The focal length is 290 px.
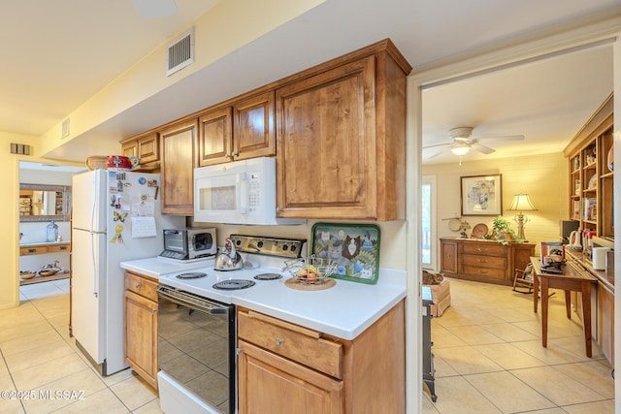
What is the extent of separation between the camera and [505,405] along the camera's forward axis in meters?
1.92

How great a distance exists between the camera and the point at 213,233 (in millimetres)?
2574

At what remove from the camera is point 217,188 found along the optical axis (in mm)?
2012

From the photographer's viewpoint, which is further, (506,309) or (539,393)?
(506,309)

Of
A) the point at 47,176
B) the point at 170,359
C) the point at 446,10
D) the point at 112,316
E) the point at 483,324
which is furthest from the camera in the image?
the point at 47,176

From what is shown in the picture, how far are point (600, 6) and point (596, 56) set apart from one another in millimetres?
1061

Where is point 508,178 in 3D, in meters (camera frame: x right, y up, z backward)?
(3.48, 0.49, -5.01)

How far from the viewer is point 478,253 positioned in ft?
16.1

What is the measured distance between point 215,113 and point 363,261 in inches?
58.9

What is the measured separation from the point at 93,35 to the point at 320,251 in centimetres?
194

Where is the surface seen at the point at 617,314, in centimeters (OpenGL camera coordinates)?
(125, -44, -116)

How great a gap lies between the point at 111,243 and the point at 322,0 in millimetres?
2277

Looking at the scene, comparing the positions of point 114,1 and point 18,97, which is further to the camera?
point 18,97

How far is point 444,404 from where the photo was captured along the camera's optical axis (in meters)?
1.94

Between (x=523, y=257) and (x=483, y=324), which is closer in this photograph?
(x=483, y=324)

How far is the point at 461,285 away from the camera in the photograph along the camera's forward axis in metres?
4.77

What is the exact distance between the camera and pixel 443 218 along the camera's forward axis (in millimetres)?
5633

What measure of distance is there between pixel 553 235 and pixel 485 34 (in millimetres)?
4876

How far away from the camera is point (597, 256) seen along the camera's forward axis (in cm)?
248

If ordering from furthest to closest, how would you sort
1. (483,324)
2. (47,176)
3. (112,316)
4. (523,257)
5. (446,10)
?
(47,176)
(523,257)
(483,324)
(112,316)
(446,10)

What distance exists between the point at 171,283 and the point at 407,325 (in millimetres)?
1474

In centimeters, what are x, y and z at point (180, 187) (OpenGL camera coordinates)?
(-108, 16, -237)

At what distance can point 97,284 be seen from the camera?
224 centimetres
